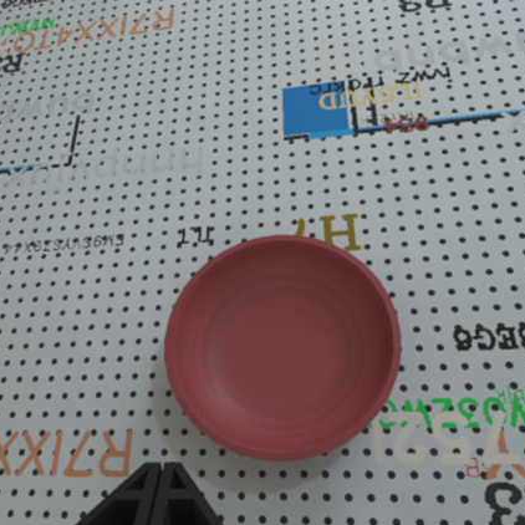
Operator: Relative to my fingertips, how far to the side is the bowl near (283, 347)?
Robot: right 4.1cm
Operator: Robot, how far are your fingertips from the spot at (223, 337)?
Robot: around 9.9cm
Operator: How distant is the spot at (300, 375) from the gripper fingertips?
Robot: around 9.4cm
Operator: At what distance from the camera does the bowl near (283, 347) appear?
Robot: around 21.6cm
